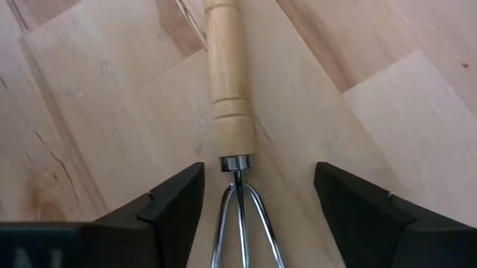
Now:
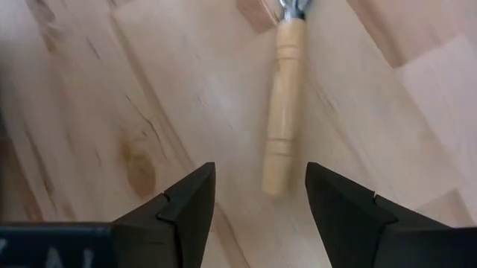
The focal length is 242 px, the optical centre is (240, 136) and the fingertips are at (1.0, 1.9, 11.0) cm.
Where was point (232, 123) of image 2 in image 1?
[155, 162]
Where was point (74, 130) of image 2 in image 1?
out of view
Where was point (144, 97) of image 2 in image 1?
[56, 134]
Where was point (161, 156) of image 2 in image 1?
[73, 203]
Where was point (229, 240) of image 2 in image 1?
out of view
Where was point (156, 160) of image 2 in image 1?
[67, 208]
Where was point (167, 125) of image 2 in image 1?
[81, 165]
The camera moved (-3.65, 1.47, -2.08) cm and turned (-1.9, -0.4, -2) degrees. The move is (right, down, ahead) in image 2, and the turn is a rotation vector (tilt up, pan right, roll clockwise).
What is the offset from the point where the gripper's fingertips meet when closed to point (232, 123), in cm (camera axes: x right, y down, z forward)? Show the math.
In image 1: (155, 162)
Lens distortion: small
Corrected for the turn = (155, 162) rotated by (1.9, 0.4, 2) degrees = (156, 151)
Parallax in x = 156 - 232 = -76 px
Pixels from centre = 156 - 240 = -84 px
Depth = (focal length × move right - pixels from centre × move ahead) / parallax = (242 × (-3.65) - (-84) × (-2.08)) / (-76) = (-883.3 - 174.72) / (-76) = -1058.02 / (-76) = 13.9 cm
Right of the camera = (x - centre x) × depth / focal length = (232 - 240) × 13.9 / 242 = -0.5 cm
Down from the camera = (y - centre y) × depth / focal length = (123 - 136) × 13.9 / 242 = -0.7 cm
Offset = (right, down, depth) - fingertips = (-0.5, -0.7, 13.9) - (1.0, 1.9, 11.0) = (-1.5, -2.6, 2.9) cm
Between the fingers? no
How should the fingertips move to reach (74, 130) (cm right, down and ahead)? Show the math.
In image 1: out of view, so can't triangulate
Depth by eye ≈ 14.7 cm
Right of the camera = (x - centre x) × depth / focal length = (74 - 240) × 14.7 / 242 = -10.1 cm
Down from the camera = (y - centre y) × depth / focal length = (130 - 136) × 14.7 / 242 = -0.4 cm
Offset = (right, down, depth) - fingertips = (-10.1, -0.4, 14.7) - (1.0, 1.9, 11.0) = (-11.1, -2.3, 3.7) cm
Between the fingers? no
